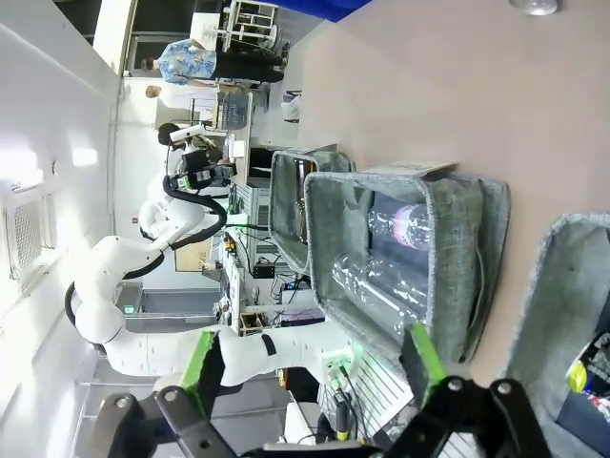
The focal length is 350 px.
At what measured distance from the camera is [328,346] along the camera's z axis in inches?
34.38

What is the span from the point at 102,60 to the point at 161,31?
3.528 ft

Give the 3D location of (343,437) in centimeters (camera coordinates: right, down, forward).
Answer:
(11.1, 58.5, 87.4)

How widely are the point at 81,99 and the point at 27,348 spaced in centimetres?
274.5

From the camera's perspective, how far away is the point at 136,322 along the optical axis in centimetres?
453.0

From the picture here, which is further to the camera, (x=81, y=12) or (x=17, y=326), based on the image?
(x=81, y=12)

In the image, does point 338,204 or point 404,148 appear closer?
point 404,148

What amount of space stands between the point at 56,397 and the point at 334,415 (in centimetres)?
308.3

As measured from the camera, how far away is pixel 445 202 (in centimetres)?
28.1

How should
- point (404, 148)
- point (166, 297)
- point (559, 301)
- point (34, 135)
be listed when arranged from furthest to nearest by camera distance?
point (166, 297) > point (34, 135) > point (404, 148) > point (559, 301)

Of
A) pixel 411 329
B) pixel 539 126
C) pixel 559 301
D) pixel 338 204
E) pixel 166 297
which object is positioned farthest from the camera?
pixel 166 297

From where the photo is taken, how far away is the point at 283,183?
0.854 meters

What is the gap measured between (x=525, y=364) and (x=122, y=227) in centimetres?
564.7

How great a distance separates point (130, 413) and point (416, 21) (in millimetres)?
546

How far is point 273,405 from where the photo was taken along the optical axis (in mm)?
3761

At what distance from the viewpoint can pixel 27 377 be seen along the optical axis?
1.977 metres

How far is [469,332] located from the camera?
0.328m

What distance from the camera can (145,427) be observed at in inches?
4.12

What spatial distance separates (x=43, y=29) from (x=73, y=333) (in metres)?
3.121

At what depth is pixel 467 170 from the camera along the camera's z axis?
0.364 metres

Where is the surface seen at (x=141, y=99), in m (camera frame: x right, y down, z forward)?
(-2.460, -2.038, 4.482)

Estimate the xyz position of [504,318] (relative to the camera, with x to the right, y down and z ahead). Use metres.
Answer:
(0.209, 0.087, 0.311)

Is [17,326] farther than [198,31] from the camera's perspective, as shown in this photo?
No
